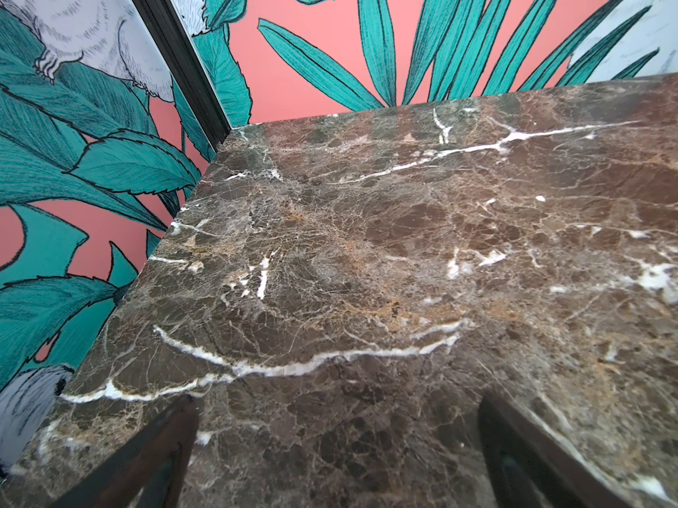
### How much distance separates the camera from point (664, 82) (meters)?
0.289 meters

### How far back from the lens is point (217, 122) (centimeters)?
43.7 centimeters

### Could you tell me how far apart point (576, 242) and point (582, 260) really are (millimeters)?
14 millimeters

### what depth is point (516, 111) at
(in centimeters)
30.6 centimeters

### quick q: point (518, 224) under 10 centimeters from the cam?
No

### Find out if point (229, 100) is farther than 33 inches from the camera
No

